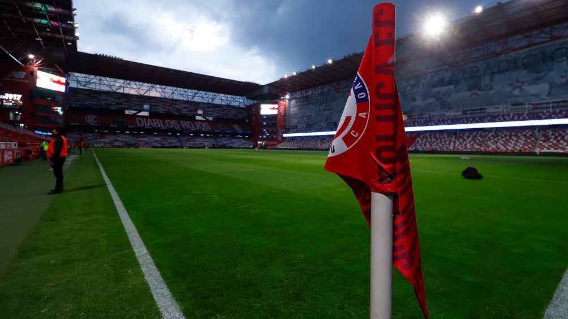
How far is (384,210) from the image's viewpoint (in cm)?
116

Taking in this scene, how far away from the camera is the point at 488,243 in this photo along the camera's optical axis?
11.3ft

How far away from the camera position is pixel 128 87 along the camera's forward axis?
6481 centimetres

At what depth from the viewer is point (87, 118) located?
207ft

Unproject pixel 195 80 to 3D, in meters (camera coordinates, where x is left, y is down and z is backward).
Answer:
(22.35, -19.99, -64.50)

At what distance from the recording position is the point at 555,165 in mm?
16344

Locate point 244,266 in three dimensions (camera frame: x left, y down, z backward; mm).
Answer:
(426, 1157, -2766)

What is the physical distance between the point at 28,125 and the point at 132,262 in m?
52.7

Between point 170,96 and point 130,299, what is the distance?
77760mm

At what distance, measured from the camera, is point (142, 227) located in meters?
4.02

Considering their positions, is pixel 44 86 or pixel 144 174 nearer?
pixel 144 174

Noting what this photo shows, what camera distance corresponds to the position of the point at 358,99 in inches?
52.5

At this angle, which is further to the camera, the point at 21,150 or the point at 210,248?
the point at 21,150

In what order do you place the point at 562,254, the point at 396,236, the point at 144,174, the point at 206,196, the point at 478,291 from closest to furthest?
1. the point at 396,236
2. the point at 478,291
3. the point at 562,254
4. the point at 206,196
5. the point at 144,174

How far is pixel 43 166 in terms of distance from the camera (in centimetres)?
1423

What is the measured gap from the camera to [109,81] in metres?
62.8

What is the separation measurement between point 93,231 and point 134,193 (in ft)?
9.89

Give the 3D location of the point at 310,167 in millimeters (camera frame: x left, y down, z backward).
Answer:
(-1440, 464, -13984)

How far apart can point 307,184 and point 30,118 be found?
167 ft

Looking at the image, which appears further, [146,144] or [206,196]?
[146,144]

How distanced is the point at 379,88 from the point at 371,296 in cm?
96

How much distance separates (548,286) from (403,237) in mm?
2365

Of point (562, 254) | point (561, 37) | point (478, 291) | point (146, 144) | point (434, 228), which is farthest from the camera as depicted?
point (146, 144)
